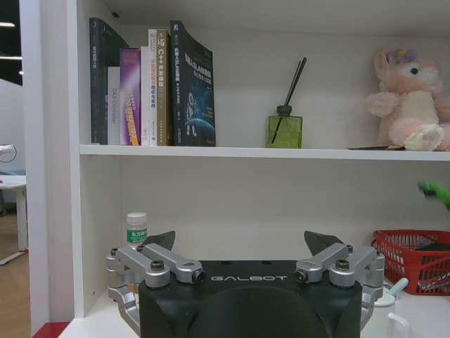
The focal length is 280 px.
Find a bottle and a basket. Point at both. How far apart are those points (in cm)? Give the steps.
Bottle: at (136, 229), depth ≈ 56.0 cm
Basket: at (414, 258), depth ≈ 63.8 cm
Difference in the image plane ≈ 62.5 cm
Depth difference = 63.8 - 56.0 = 7.8 cm
Total distance = sqrt(difference in the image plane^2 + depth difference^2) = sqrt(62.5^2 + 7.8^2) = 63.0 cm
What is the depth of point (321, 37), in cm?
74.9
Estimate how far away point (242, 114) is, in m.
0.76
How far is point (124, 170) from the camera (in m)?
0.76
